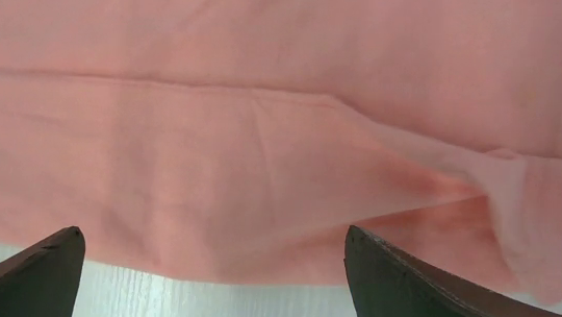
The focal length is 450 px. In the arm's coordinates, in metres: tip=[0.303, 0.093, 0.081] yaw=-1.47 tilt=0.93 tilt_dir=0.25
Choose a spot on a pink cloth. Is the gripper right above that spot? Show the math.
Pink cloth: at (214, 95)
Going straight down, the gripper lands at: (246, 224)
Gap right in the picture ≈ -0.015 m
Gap up in the picture ≈ 0.064 m
Picture right, in the arm's axes = (cos(yaw), sin(yaw)) = (cos(-1.47), sin(-1.47)) = (0.101, -0.995)
Picture up, in the arm's axes = (-sin(yaw), cos(yaw)) = (0.995, 0.101)
Move = gap right · picture right + gap up · picture up = -0.015 · (0.101, -0.995) + 0.064 · (0.995, 0.101) = (0.062, 0.021) m
Goal = tip + move = (0.303, 0.093) + (0.062, 0.021) = (0.365, 0.114) m
Length of the move = √(0.062² + 0.021²) = 0.065 m
Lined up (within 0.02 m)? 0.065 ≥ 0.02, so no
